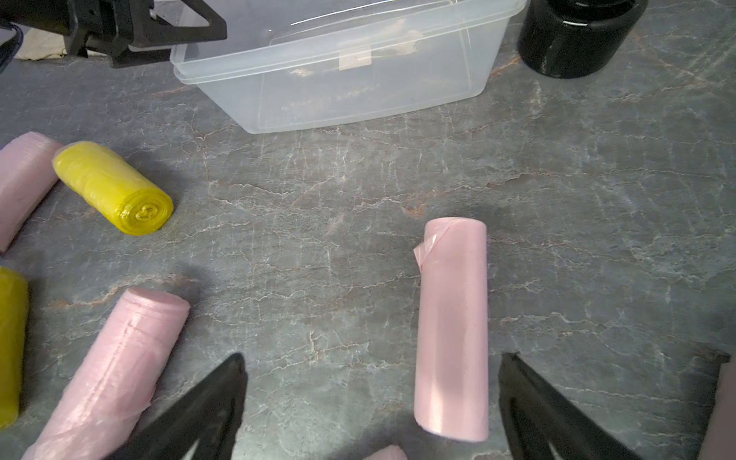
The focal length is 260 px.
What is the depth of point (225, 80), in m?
0.226
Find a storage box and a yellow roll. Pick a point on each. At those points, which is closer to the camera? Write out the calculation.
Storage box: pixel (312, 63), depth ≈ 21.3 cm
Yellow roll: pixel (90, 168), depth ≈ 26.2 cm
Comparison: 21.3 < 26.2
Answer: storage box
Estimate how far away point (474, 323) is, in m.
0.163
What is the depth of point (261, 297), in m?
0.234
